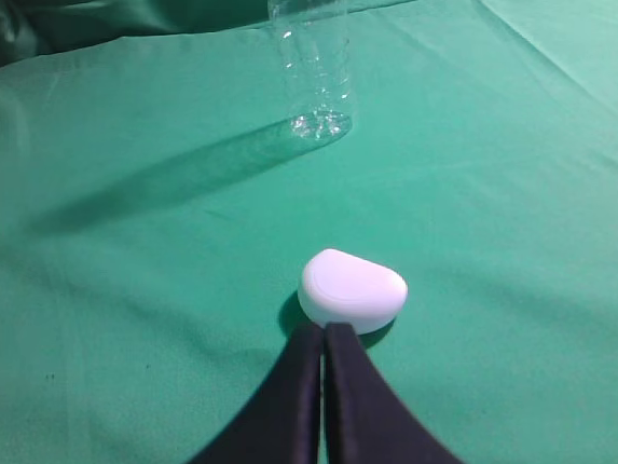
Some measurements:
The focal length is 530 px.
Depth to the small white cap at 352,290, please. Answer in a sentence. Relative to the camera, the small white cap at 352,290 sits at a depth of 26.9 cm.
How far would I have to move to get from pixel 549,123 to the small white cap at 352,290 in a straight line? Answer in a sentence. The distance separating pixel 549,123 and the small white cap at 352,290 is roughly 22.8 cm.
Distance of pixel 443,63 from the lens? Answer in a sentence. Seen from the camera, pixel 443,63 lies at a depth of 48.0 cm.
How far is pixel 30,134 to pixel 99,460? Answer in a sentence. The segment joining pixel 30,134 and pixel 99,460 has a length of 34.3 cm.
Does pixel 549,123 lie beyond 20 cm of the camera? yep
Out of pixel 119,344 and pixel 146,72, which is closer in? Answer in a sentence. Between pixel 119,344 and pixel 146,72, the lens is nearest to pixel 119,344.
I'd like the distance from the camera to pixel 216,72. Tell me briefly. Pixel 216,72 lies at roughly 52.7 cm from the camera.
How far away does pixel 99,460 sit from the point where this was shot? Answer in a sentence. Seen from the camera, pixel 99,460 lies at a depth of 25.5 cm.
